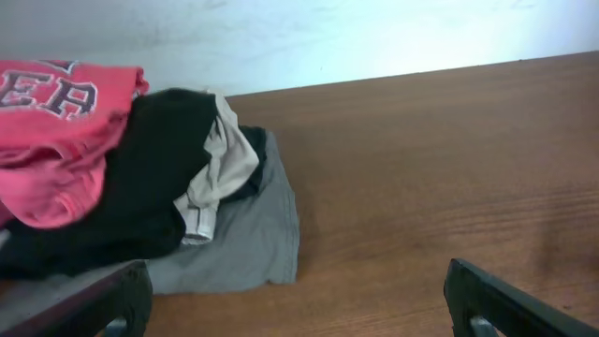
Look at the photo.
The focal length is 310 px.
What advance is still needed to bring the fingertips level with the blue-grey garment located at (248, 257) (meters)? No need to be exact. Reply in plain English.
The gripper's remaining advance to be level with the blue-grey garment located at (248, 257) is 0.14 meters.
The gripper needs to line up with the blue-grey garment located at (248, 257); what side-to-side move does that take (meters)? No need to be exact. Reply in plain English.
The arm's lateral step to align the jaws with the blue-grey garment located at (248, 257) is 0.05 meters left.
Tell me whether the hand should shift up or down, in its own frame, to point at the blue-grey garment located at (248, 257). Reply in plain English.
To aim directly at the blue-grey garment located at (248, 257), the end effector must shift, in its own frame, down.
